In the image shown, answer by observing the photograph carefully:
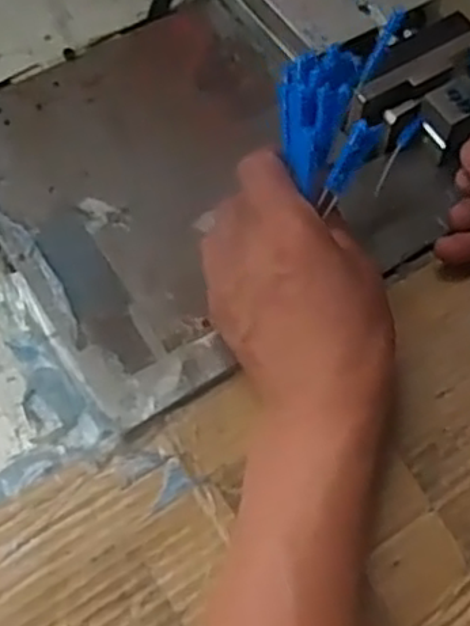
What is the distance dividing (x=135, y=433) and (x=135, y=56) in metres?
0.248

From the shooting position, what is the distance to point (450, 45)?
0.487 metres

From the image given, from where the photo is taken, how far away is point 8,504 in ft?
1.344

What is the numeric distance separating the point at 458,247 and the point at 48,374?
0.224m

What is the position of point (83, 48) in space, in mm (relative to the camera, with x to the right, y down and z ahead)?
(-97, -170, 542)

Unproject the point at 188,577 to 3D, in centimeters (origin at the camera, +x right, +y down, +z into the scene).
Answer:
(-2.0, 11.7, 39.7)

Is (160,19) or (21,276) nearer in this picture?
(21,276)

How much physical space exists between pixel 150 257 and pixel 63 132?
0.102 m

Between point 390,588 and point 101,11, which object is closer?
point 390,588

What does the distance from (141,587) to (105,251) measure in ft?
0.562

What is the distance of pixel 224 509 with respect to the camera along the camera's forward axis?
0.411m

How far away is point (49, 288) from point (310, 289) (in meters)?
0.152

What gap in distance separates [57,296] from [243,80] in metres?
0.177

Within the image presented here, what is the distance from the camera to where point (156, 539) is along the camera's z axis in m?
0.404

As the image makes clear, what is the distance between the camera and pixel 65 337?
0.442 metres

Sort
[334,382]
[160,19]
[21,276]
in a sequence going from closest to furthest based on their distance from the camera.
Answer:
1. [334,382]
2. [21,276]
3. [160,19]

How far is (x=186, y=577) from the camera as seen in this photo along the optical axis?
0.397m

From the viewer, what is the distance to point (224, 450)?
1.391 feet

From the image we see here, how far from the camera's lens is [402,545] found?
0.399m

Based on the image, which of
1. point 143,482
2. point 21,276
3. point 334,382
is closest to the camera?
point 334,382

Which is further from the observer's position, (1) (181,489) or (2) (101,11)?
(2) (101,11)

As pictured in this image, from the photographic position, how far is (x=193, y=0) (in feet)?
1.838

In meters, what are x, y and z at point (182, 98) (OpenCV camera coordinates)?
(-0.032, -0.131, 0.515)
